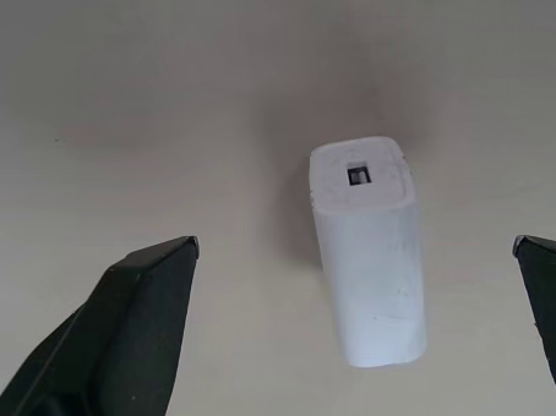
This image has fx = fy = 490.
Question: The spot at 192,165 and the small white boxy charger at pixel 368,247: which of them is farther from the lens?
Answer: The spot at 192,165

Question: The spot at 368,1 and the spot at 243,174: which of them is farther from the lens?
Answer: The spot at 243,174

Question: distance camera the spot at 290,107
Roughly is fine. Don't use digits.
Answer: Twelve centimetres

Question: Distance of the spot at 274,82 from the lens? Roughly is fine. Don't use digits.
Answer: Eleven centimetres

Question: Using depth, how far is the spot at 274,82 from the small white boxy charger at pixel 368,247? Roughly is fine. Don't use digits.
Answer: Four centimetres

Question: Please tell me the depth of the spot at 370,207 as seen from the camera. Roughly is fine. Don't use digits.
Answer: Ten centimetres

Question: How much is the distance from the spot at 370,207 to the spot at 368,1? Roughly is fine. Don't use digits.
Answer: Five centimetres

